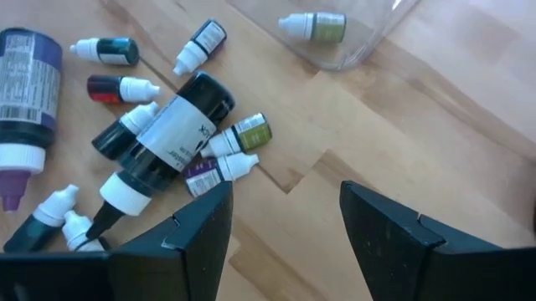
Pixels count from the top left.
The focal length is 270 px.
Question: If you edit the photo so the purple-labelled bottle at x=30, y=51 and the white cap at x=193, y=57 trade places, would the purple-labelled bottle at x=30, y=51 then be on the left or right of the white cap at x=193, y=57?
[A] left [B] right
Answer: [B]

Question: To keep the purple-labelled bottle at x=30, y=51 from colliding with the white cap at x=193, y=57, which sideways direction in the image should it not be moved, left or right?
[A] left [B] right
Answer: [B]

